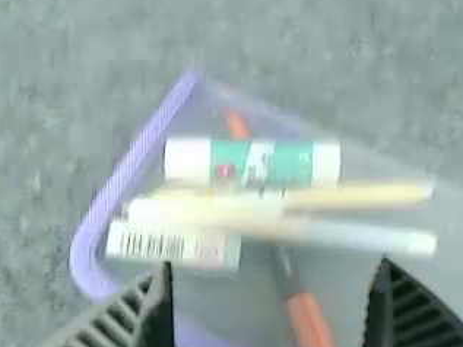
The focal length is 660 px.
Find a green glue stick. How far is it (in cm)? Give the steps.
Location: (194, 161)
Edges: (164, 160), (339, 163)
Span in pixels = sqrt((339 - 164)^2 + (163 - 160)^2) = 175 px
True span: about 8.2 cm
Distance = focal length * true span / span in pixels = 660 * 8.2 / 175 = 30.9 cm
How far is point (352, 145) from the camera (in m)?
0.35
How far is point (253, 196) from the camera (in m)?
0.30
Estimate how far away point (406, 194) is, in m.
0.32
